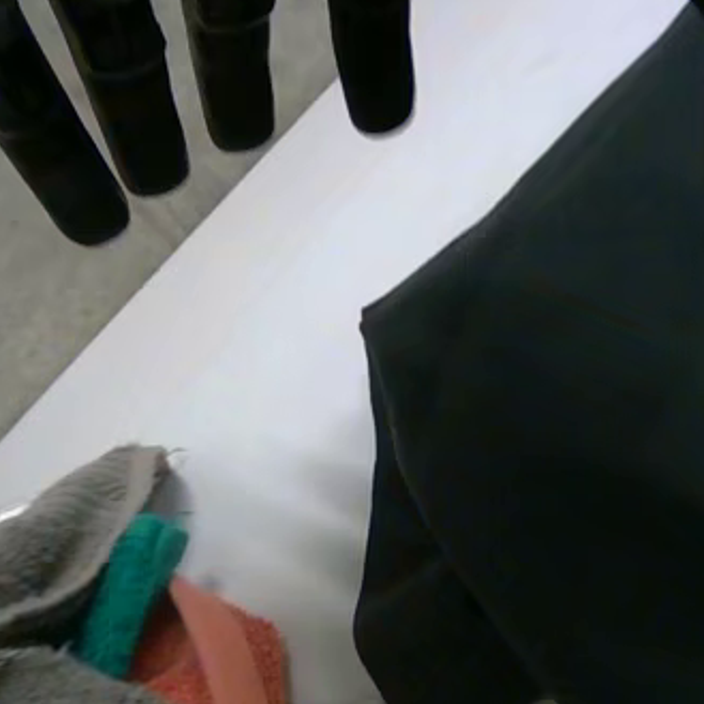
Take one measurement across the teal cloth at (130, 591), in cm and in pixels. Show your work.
Actual span ~ 1.9 cm
Edges: (101, 578), (157, 604)
Span in the image = sqrt((157 - 101)**2 + (604 - 578)**2) = 62 px
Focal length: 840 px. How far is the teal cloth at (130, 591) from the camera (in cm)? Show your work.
Depth = focal length * actual span / span in the image = 840 * 1.9 / 62 = 25.7 cm
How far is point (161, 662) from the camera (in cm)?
24.4
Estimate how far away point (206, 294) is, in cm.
53.4
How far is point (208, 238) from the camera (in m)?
0.586
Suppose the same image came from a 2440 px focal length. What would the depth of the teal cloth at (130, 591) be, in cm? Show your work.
Depth = focal length * actual span / span in the image = 2440 * 1.9 / 62 = 74.8 cm
